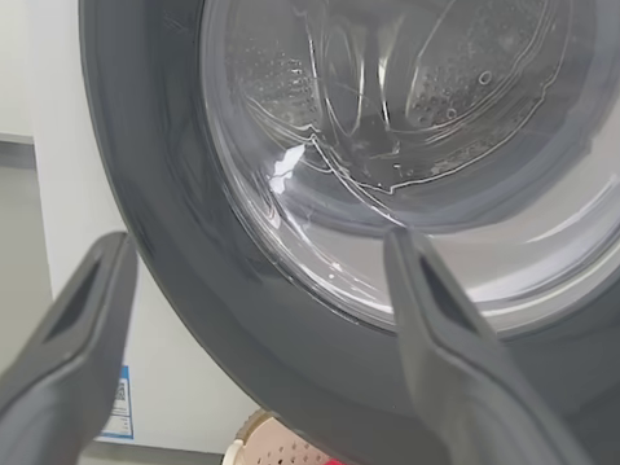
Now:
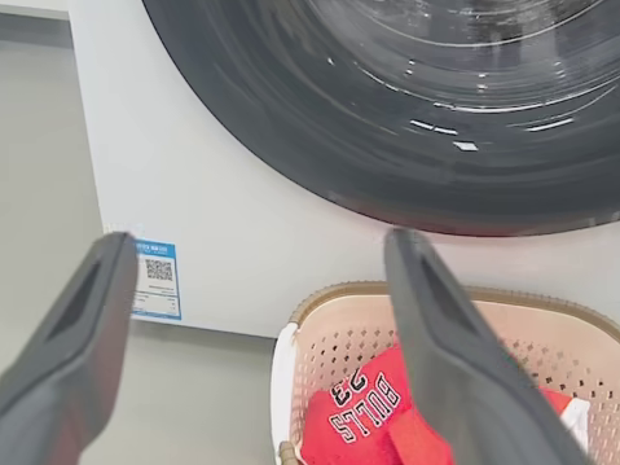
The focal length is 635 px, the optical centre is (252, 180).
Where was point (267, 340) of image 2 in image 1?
[214, 456]
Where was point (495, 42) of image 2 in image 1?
[409, 175]
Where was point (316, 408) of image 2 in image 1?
out of view
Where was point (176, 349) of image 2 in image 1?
out of view
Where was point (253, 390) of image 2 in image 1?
out of view
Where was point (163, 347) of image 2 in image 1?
out of view
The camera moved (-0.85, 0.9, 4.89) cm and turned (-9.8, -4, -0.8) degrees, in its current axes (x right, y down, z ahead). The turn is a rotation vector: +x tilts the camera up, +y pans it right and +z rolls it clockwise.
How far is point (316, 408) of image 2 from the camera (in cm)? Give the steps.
Same point in image 1: out of view, so can't triangulate
Depth ~ 48.2 cm
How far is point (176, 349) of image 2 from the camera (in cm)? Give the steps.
Same point in image 1: out of view, so can't triangulate
Depth ~ 60.8 cm
